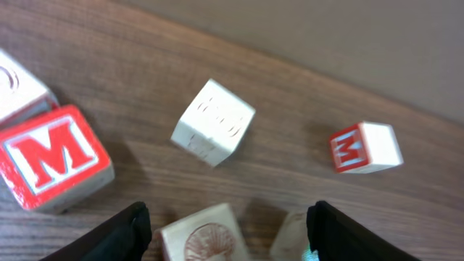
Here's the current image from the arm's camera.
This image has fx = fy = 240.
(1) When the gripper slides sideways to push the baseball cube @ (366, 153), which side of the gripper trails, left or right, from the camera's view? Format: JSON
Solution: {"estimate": "left"}
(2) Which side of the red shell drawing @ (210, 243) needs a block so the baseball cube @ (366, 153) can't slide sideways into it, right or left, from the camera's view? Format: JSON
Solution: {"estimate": "right"}
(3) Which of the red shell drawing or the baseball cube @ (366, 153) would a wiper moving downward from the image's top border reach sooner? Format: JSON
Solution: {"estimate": "the baseball cube"}
